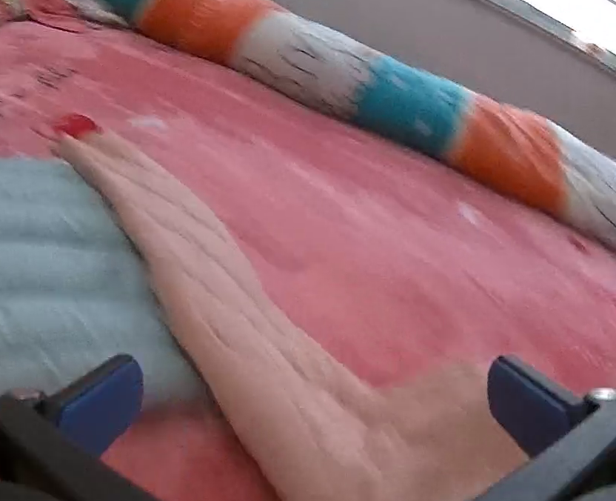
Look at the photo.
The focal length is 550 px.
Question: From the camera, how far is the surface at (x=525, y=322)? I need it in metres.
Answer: 0.636 m

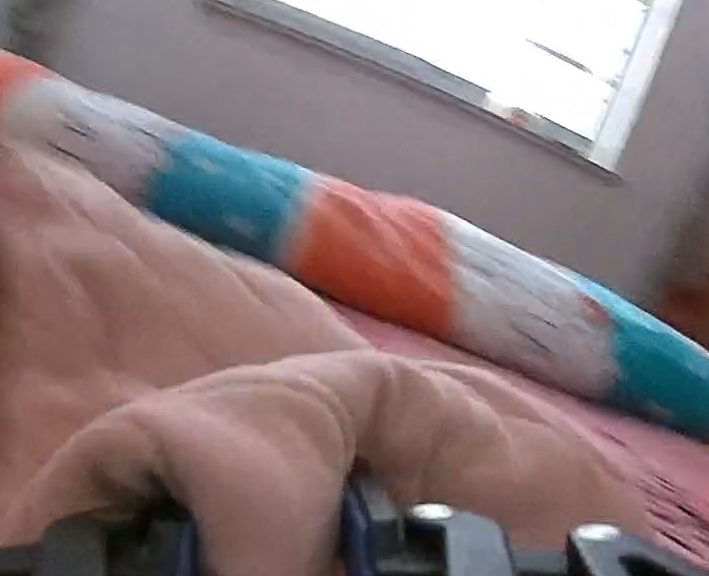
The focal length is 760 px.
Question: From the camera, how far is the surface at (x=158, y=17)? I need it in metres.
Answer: 2.154 m

